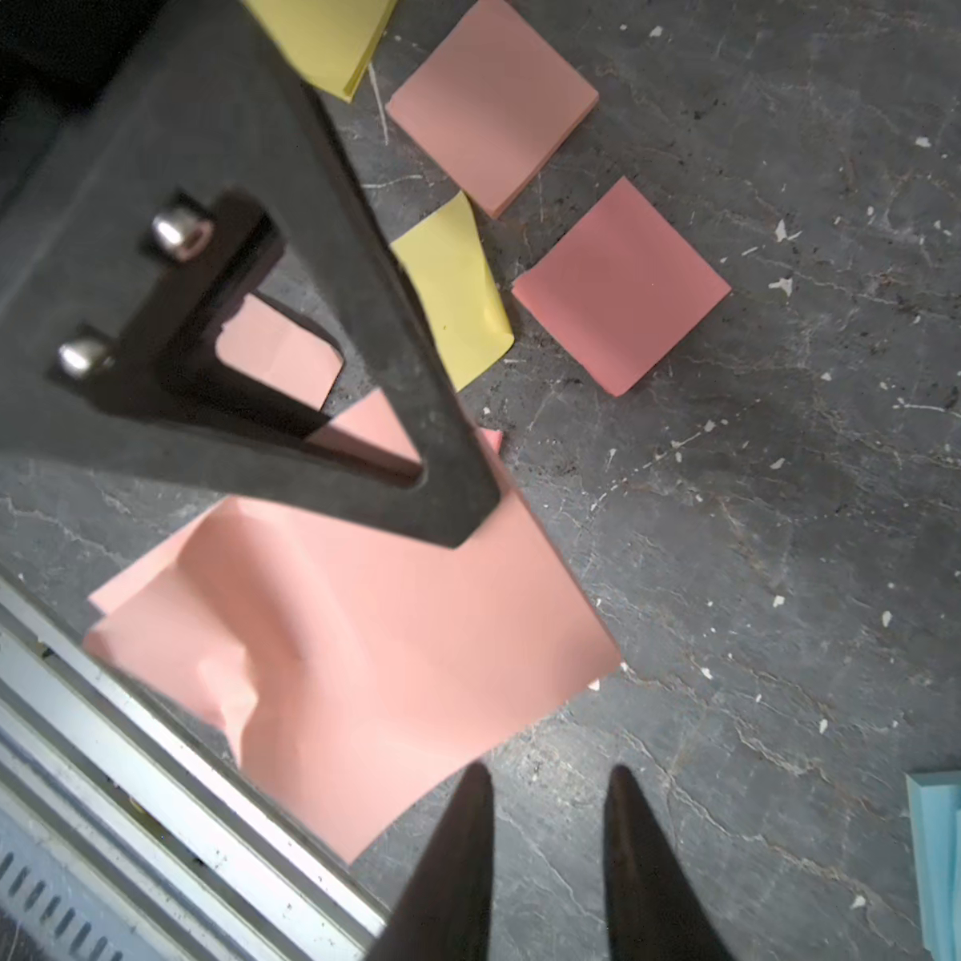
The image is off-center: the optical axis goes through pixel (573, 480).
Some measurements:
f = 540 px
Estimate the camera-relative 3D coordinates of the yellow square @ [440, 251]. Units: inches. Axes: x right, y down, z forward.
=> [-2.2, -4.3, 10.7]
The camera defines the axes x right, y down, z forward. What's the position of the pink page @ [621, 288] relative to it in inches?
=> [1.3, -3.5, 10.4]
